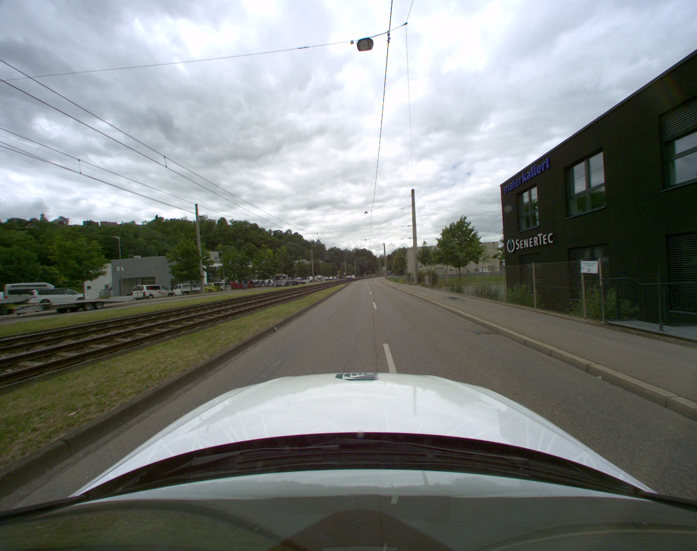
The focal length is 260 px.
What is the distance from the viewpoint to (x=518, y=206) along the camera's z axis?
53.8 feet

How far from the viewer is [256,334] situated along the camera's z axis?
20.8 feet

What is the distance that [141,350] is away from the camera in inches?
216

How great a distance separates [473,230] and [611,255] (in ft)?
85.4

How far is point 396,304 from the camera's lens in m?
13.1

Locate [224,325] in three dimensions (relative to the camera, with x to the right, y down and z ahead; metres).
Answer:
(-4.16, 1.63, 8.40)

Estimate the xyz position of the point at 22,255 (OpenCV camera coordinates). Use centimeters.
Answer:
(-8141, -442, 6414)

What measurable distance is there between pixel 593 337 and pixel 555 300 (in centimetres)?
274

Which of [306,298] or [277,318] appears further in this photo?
[306,298]

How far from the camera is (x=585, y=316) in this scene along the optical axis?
843 cm

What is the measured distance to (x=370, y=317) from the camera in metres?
9.43

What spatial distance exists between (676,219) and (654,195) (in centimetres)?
100

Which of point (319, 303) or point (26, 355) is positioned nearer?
point (26, 355)

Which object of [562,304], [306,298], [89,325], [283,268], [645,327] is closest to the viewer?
[645,327]

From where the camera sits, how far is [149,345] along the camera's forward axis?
19.8 feet

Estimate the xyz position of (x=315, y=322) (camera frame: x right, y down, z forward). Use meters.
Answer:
(-1.27, 1.59, 8.67)

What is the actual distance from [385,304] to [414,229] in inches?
910

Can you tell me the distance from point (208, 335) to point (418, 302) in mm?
10091

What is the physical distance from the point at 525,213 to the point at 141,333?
19559 millimetres

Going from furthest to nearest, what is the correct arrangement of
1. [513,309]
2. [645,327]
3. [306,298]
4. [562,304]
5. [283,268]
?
[283,268] → [306,298] → [513,309] → [562,304] → [645,327]

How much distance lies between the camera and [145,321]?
10379 mm

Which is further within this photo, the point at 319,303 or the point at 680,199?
the point at 319,303

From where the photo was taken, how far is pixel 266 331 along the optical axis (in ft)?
22.6
